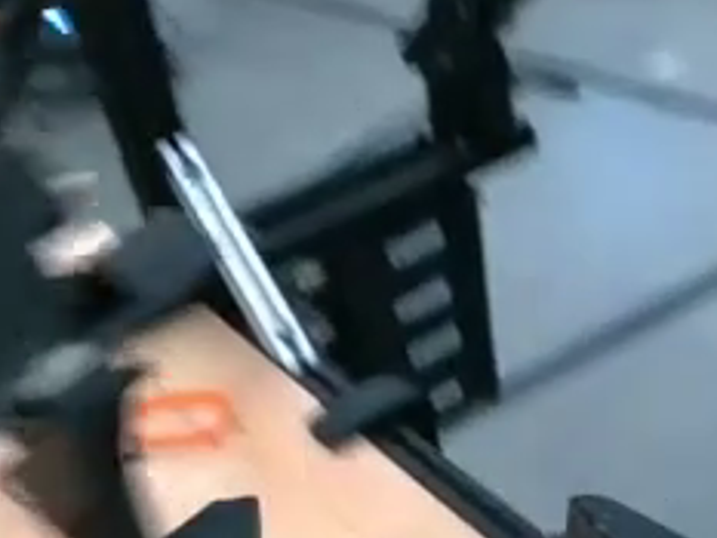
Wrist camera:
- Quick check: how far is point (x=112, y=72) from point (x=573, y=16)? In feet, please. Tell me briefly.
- roughly 11.4 ft
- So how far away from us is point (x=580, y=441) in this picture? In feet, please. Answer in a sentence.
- It's 5.8 ft away.
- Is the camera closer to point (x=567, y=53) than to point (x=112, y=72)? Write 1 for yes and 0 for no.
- 0
